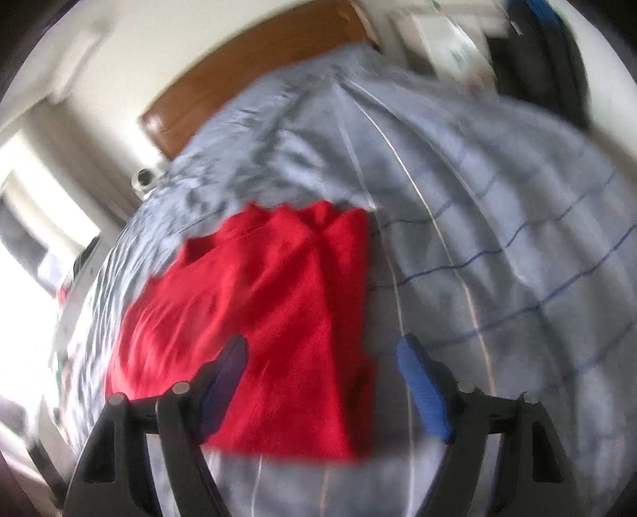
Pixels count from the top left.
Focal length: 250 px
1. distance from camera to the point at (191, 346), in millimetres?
198 millimetres
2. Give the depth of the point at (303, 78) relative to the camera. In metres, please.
0.894 metres
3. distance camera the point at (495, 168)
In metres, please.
0.160 metres
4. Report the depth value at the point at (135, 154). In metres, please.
1.521 metres
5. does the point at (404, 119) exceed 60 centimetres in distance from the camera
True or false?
false
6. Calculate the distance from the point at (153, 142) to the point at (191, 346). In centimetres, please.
203.0 centimetres
